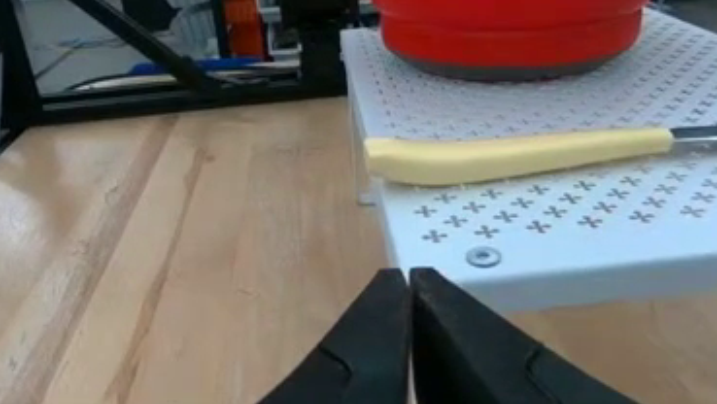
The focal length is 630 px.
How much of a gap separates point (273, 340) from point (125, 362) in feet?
0.27

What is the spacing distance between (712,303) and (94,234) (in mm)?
429

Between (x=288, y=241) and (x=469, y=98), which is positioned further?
(x=288, y=241)

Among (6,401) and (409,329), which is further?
(6,401)

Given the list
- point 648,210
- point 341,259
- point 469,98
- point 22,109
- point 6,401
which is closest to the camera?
point 648,210

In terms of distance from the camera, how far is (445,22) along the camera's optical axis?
294 mm

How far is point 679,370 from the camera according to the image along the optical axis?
0.32 meters

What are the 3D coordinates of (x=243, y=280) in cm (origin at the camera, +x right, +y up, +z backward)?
(-7.6, -5.2, -41.4)

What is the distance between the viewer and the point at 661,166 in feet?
0.72

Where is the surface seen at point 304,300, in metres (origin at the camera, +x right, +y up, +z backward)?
(-0.034, -0.061, -0.390)

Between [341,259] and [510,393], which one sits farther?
[341,259]

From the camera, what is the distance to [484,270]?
0.558ft

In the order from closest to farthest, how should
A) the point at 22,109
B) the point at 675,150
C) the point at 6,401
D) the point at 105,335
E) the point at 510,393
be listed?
1. the point at 510,393
2. the point at 675,150
3. the point at 6,401
4. the point at 105,335
5. the point at 22,109

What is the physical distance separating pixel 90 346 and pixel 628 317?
31.0cm

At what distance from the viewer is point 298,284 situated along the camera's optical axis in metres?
0.41

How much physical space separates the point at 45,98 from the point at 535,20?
0.68 m

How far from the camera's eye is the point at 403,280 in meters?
0.10

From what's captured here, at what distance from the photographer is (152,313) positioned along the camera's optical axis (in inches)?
15.29

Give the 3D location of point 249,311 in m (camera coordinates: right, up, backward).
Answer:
(-0.067, -0.067, -0.384)

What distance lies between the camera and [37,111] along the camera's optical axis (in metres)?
0.73

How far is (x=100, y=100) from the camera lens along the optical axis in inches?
29.41

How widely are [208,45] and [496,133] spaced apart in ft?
9.74

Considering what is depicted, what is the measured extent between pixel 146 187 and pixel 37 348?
21.6 centimetres
